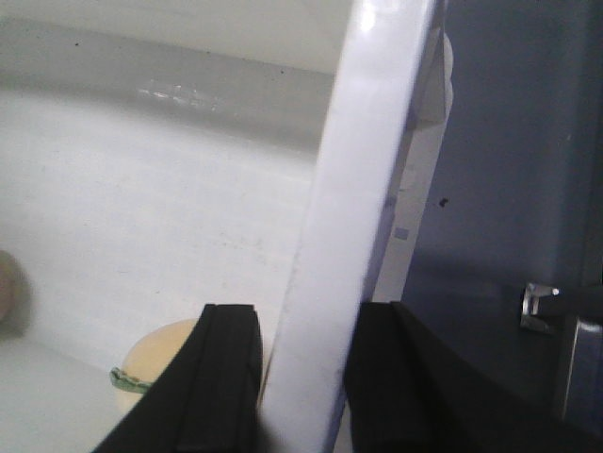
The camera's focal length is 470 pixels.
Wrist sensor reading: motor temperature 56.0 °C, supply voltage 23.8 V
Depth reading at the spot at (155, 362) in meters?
0.274 m.
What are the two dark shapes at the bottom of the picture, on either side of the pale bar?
They look like the black fingers of the gripper.
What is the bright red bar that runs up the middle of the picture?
The bar running up the middle is whitish-grey rather than red, and it looks like a smooth, blurry strip or handle.
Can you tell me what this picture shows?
It shows a close view of black gripper fingers around a blurry whitish bar, with a pale surface and a partly hidden light-orange object on the left and a dark blue-grey area on the right.
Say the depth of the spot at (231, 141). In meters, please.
0.336 m.
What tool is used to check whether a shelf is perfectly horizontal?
A spirit level.
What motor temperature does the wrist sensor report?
The motor temperature is 56.0 °C.
